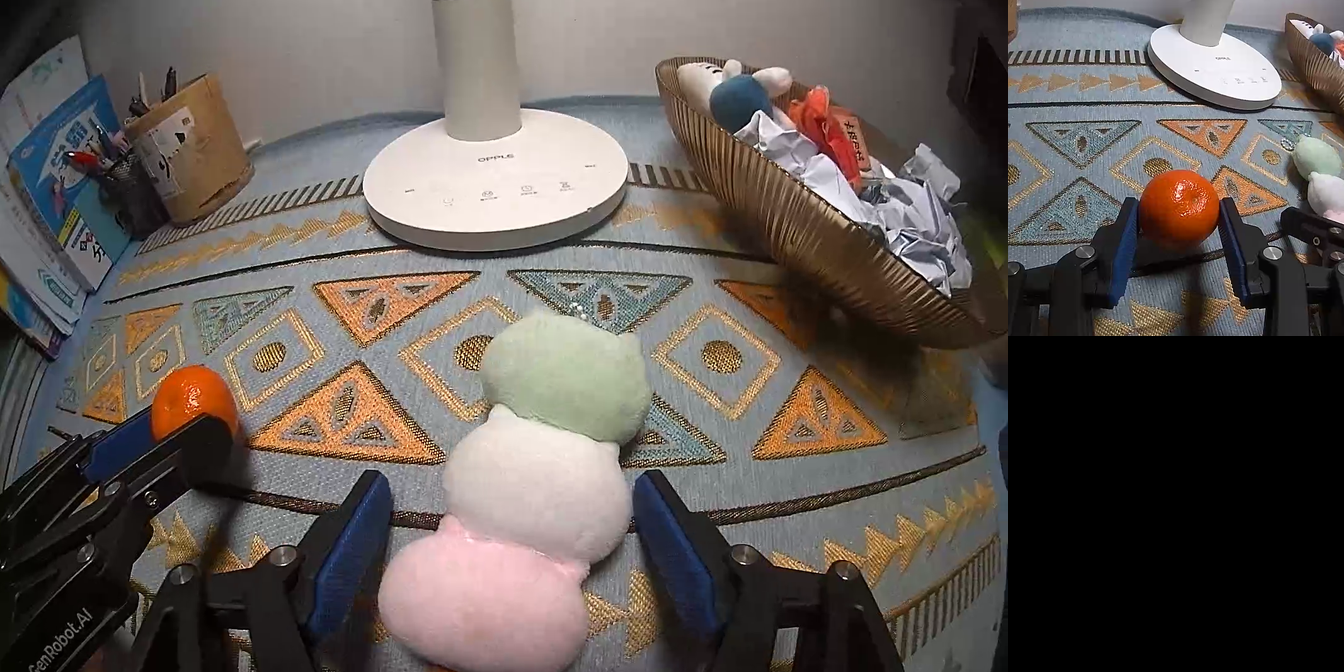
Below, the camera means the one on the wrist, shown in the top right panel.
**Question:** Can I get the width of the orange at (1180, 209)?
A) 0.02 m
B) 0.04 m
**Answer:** B)

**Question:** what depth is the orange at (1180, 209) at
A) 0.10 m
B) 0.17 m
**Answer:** A)

